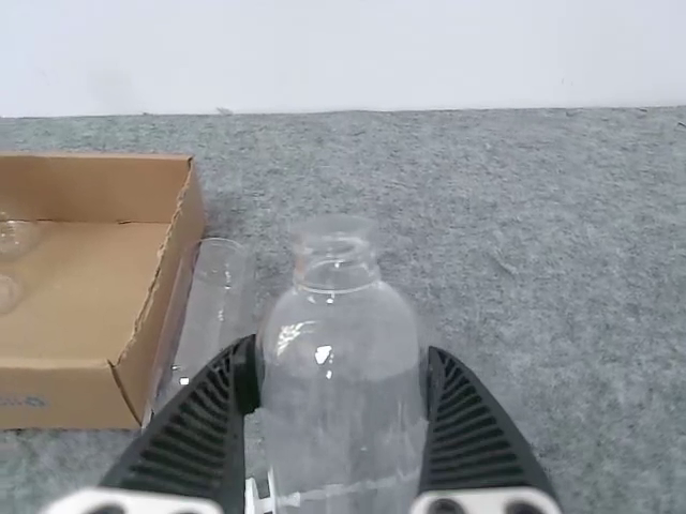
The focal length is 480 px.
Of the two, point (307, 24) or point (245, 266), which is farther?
point (307, 24)

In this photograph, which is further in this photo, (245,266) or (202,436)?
(245,266)

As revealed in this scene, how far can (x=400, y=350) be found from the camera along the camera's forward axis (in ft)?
0.429

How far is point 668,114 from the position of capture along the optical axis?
0.508m

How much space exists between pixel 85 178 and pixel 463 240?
25.4 centimetres

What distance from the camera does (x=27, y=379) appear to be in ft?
0.626

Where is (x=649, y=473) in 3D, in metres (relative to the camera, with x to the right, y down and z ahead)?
(0.142, 0.104, 0.232)

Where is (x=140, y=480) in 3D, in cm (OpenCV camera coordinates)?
(-3.5, 3.6, 7.9)

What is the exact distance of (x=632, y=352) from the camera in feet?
0.931

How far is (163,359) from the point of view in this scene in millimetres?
243

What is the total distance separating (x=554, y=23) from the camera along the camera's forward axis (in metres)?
0.450

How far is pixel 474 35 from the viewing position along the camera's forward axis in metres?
0.447

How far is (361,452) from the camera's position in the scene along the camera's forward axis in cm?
13.1

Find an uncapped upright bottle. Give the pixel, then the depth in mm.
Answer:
[341,397], 128 mm

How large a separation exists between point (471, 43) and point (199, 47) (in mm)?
245

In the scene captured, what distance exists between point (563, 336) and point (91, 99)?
435mm

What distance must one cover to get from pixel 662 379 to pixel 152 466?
28.3cm

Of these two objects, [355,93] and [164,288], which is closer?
[164,288]
